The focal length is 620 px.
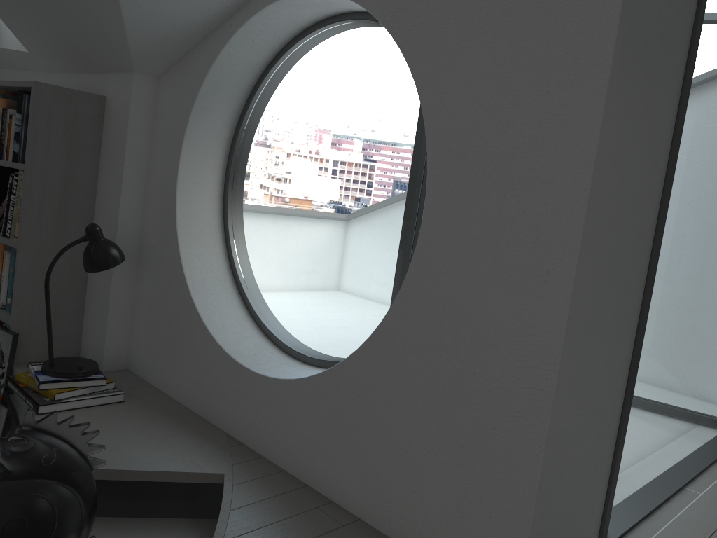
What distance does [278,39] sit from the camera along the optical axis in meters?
2.74

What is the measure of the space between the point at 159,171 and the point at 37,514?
5.98ft

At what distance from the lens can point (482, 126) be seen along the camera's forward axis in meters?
1.77

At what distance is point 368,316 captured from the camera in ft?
70.5

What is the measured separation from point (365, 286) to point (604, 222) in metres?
20.7

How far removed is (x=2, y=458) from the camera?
61.3 inches

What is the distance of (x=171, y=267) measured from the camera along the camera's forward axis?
2.92 metres

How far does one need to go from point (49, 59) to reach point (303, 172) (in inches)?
1104

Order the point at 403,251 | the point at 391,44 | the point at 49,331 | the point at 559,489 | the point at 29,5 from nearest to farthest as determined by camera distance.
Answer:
the point at 559,489, the point at 49,331, the point at 29,5, the point at 403,251, the point at 391,44

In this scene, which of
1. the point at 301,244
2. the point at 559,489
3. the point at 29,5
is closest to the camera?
the point at 559,489

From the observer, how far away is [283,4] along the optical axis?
246 centimetres

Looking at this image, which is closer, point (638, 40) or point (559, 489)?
point (638, 40)

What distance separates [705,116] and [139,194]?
80.5 feet

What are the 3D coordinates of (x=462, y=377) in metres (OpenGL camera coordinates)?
(0.30, -0.37, -1.79)

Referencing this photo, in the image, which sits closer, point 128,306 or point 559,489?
point 559,489

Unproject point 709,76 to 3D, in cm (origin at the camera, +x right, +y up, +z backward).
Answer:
(1273, 632, -2250)

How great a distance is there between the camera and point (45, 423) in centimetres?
161

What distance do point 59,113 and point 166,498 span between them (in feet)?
6.23

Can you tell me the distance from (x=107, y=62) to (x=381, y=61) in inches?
1162

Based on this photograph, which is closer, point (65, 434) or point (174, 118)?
point (65, 434)

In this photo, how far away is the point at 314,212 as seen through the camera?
71.9ft

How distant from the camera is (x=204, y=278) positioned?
9.50 feet

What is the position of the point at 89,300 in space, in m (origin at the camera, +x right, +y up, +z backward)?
(-1.39, -0.26, -3.22)
